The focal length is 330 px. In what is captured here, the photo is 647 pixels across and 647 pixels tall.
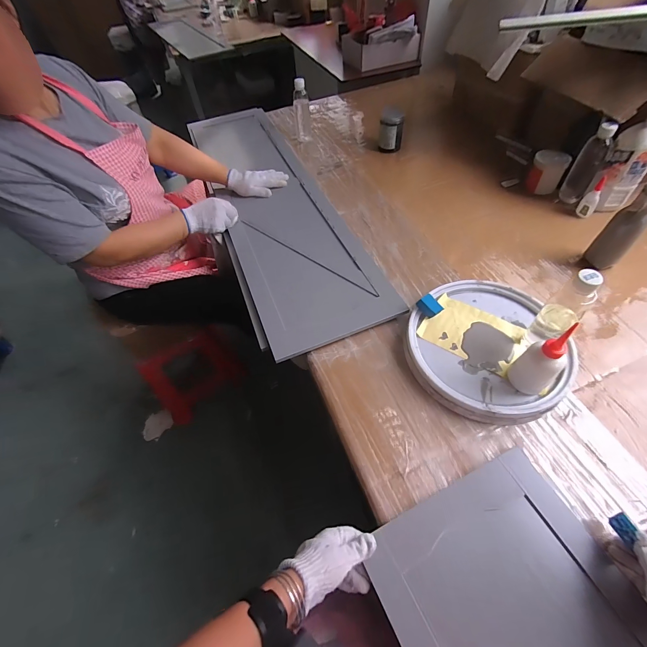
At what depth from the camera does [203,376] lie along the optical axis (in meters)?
1.403

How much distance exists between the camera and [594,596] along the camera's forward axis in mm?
417

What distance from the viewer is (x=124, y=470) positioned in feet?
4.728

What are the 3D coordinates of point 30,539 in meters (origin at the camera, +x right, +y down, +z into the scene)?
(-1.167, 0.860, 1.306)

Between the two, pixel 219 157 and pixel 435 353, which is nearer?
pixel 435 353

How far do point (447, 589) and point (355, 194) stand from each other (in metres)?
0.959

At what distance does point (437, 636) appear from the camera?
40.8 centimetres

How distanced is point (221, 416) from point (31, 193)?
108.1 centimetres

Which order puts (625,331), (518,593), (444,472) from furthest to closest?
(625,331)
(444,472)
(518,593)

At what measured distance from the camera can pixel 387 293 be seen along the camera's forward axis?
72.6 cm

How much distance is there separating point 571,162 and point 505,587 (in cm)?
100.4

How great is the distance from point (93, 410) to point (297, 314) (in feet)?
4.262

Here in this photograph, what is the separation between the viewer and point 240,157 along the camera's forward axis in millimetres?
1150

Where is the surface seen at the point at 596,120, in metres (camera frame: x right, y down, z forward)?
(0.685, -0.509, 0.823)

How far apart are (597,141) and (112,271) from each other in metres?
1.257

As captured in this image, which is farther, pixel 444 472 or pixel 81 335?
pixel 81 335

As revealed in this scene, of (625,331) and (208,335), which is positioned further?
(208,335)

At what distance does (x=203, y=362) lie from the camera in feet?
4.529

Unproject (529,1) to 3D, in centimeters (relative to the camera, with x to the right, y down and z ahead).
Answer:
(55.0, -85.8, 87.3)

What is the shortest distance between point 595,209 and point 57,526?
84.60 inches

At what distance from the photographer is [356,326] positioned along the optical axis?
70.4cm

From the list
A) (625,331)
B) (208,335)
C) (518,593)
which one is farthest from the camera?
(208,335)

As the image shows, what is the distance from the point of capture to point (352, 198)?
1.006 m
